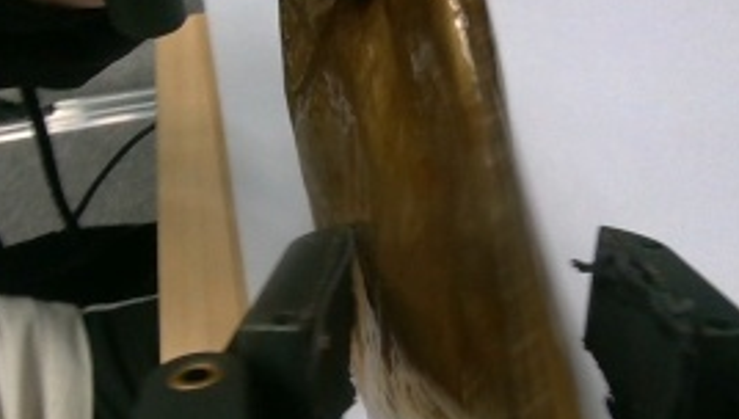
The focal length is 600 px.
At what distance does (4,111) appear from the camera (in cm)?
139.6

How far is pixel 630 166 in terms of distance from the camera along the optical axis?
14.34 inches

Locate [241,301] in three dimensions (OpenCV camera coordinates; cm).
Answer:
(-7.2, 5.3, 34.4)

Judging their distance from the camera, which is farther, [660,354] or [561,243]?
[561,243]

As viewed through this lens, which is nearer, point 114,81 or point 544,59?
point 544,59

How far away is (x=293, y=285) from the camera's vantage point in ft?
0.282

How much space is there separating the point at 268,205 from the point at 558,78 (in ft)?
0.716

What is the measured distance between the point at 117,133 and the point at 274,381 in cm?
140.9

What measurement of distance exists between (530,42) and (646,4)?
10.4 cm

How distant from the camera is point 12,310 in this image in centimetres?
38.3

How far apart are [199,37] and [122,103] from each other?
1015 mm

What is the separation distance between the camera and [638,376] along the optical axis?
0.270ft

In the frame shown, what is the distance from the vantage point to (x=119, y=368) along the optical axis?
1.205ft

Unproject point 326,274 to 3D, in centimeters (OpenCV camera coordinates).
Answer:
(-0.6, 1.0, 8.9)

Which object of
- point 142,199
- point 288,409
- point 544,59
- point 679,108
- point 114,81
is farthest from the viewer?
point 114,81

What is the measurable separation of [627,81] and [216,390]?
410 millimetres

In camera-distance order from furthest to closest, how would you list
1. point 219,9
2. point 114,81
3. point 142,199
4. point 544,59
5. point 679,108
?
point 114,81 > point 142,199 > point 219,9 > point 544,59 > point 679,108

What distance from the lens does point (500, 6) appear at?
471 millimetres

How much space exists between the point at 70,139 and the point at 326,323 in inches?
56.73

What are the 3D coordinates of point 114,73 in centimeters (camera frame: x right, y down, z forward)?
(-60.1, -32.1, 148.2)

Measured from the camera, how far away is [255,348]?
7.5 cm

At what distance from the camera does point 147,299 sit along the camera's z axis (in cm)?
42.8

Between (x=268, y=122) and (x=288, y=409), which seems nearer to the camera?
(x=288, y=409)
